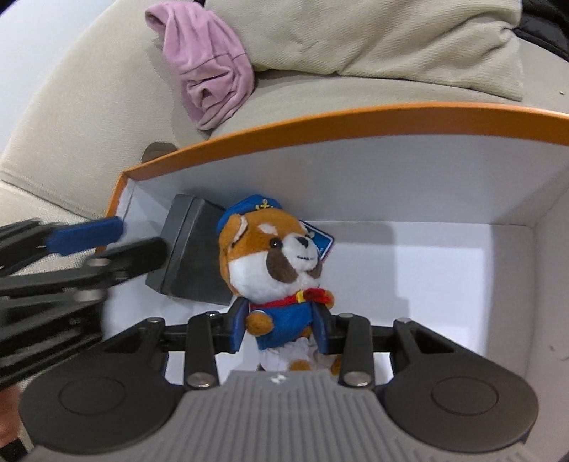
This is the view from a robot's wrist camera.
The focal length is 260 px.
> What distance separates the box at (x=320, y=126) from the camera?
Around 10.1 centimeters
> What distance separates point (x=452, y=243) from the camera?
Around 15.2 centimeters
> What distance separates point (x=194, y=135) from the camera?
Around 35.7 centimeters
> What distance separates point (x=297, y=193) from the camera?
Around 16.6 centimeters
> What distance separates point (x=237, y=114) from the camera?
Around 31.7 centimeters
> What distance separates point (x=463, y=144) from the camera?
Around 8.5 centimeters
